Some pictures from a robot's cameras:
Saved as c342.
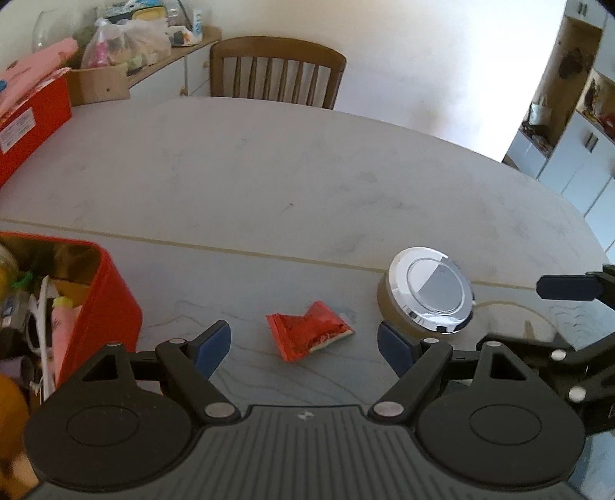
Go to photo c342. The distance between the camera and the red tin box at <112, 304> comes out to 5 inches.
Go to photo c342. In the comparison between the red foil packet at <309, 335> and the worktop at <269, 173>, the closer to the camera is the red foil packet.
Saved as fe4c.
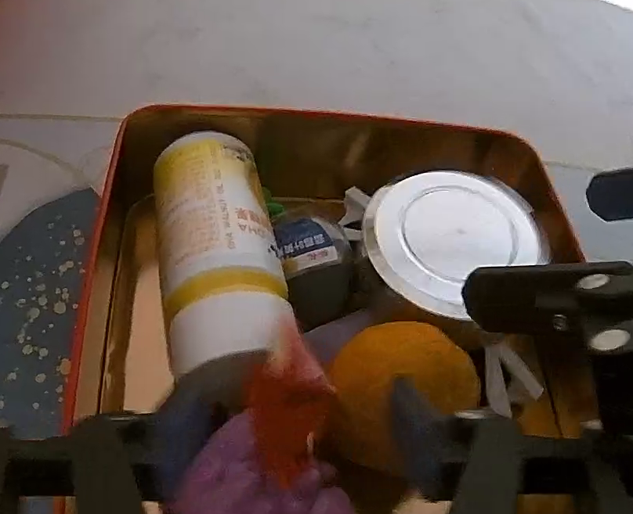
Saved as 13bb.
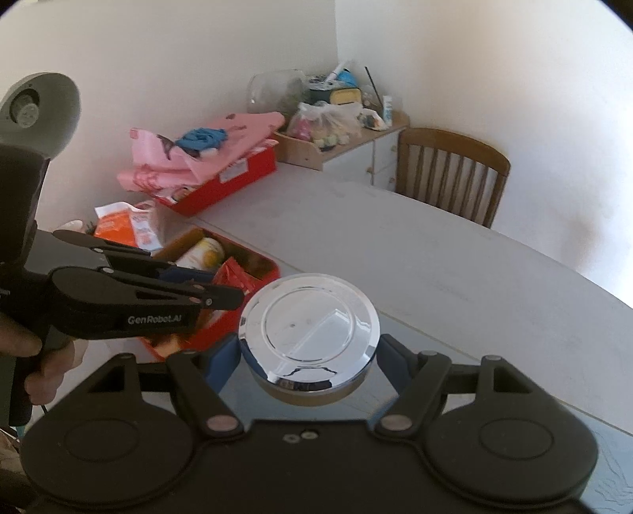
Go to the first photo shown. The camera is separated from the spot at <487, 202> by 13 inches.
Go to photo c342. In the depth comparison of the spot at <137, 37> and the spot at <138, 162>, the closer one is the spot at <138, 162>.
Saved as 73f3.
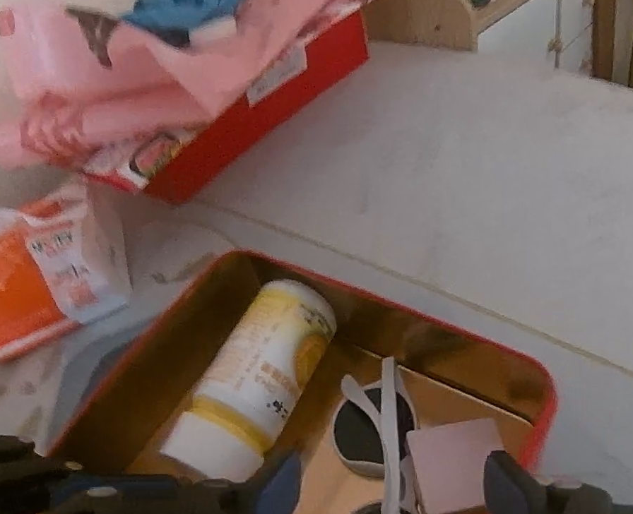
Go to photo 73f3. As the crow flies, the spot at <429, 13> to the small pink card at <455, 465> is 20 inches.
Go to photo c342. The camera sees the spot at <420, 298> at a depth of 7 inches.
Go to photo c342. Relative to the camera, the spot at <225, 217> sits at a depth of 9 inches.
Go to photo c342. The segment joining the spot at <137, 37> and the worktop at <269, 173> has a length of 20 inches.
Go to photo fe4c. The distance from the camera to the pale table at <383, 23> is 17 inches.
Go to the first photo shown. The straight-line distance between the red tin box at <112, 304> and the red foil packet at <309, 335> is 5 inches.
